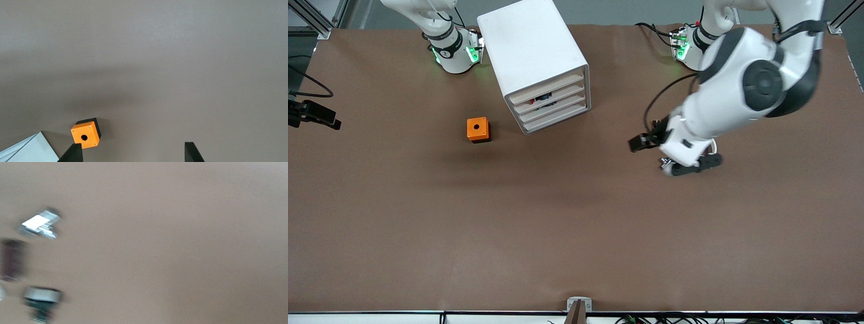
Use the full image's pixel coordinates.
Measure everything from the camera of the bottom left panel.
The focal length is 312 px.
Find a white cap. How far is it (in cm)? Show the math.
Position in the image: (43, 299)
Edges: (40, 322), (44, 287)
Span in the image = sqrt((44 - 40)**2 + (322 - 287)**2) = 35 px
True span ~ 6.1 cm
Distance = focal length * true span / span in the image = 312 * 6.1 / 35 = 54.4 cm
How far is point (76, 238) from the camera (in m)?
0.503
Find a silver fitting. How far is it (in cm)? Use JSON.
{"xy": [42, 223], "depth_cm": 47.4}
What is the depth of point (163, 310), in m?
0.579
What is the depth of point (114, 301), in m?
0.554
